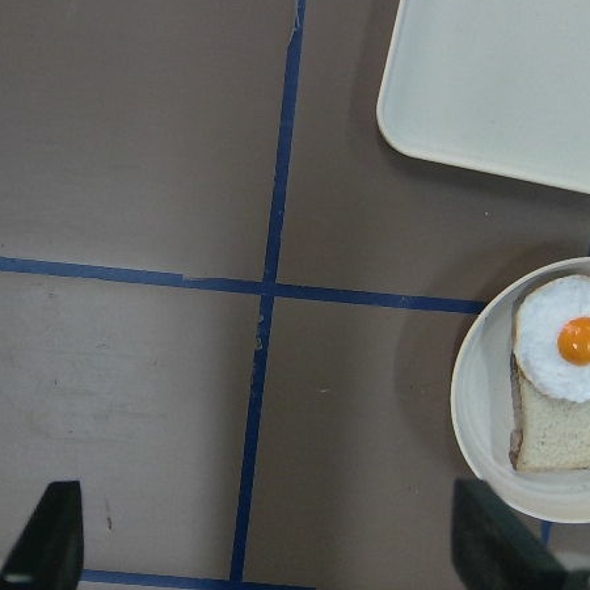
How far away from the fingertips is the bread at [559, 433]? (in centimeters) The fingertips are 38.3 cm from the bread at [559, 433].
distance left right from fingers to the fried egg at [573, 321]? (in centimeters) From here, 24.3 cm right.
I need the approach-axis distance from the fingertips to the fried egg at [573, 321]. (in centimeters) Around 27.0 cm forward.
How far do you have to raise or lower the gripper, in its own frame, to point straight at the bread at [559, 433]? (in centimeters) The up/down move of the end effector in its own frame that lines it up with the bread at [559, 433] is 8.9 cm down.
